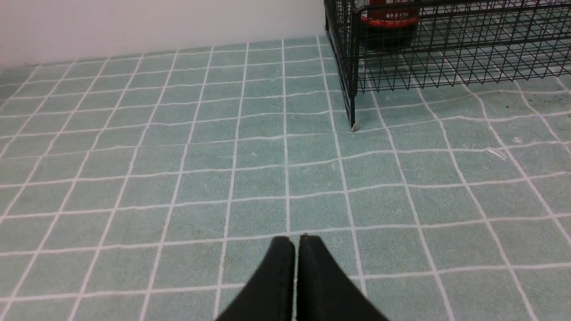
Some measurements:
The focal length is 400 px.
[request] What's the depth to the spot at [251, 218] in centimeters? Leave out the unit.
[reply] 31
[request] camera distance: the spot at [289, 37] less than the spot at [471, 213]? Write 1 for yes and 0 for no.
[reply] 0
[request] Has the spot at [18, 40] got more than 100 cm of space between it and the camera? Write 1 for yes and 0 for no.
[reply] 0
